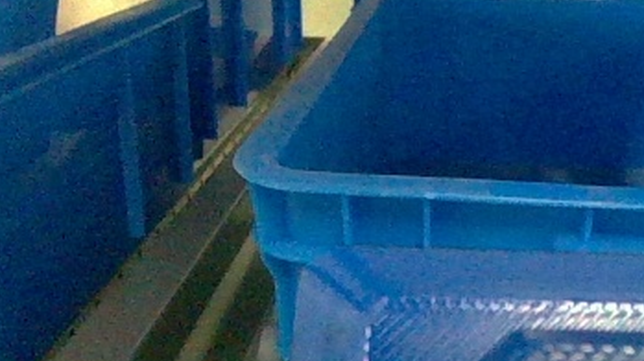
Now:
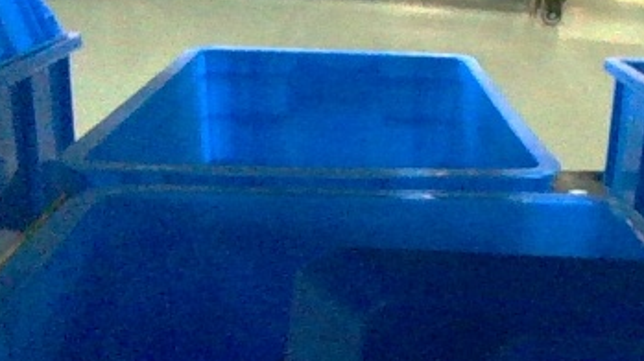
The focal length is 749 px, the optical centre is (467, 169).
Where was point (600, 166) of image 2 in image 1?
out of view
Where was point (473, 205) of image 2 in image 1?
[637, 5]
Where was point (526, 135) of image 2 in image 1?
out of view
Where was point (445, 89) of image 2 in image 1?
out of view
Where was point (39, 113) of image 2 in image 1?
out of view
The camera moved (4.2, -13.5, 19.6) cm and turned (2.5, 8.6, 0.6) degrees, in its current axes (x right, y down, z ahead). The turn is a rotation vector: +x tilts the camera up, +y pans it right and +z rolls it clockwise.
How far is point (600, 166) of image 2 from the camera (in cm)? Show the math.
In image 1: out of view, so can't triangulate
Depth: about 147.7 cm
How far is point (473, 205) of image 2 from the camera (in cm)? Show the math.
In image 1: (637, 5)
Lens distortion: small
With the camera's turn undone = (637, 5) rotated by (-2.5, -8.6, -0.6) degrees = (519, 41)
Parallax in y = 41 - 205 = -164 px
Pixels from centre = 41 - 169 = -128 px
Depth = (focal length * move down - pixels from centre * move ahead) / parallax = (749 * (-13.5) - (-128) * 19.6) / (-164) = (-10111.5 - (-2508.8)) / (-164) = -7602.7 / (-164) = 46.4 cm
